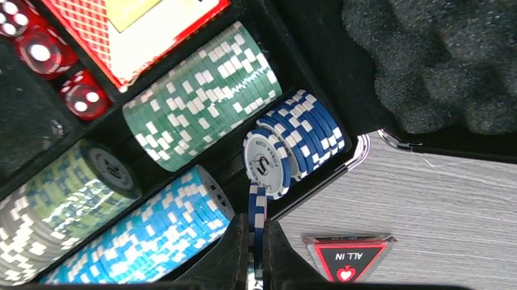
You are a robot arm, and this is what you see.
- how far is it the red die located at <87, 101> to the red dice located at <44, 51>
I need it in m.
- 0.026 metres.
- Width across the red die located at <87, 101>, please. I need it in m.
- 0.018 metres.
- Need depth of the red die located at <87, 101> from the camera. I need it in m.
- 0.158 metres.
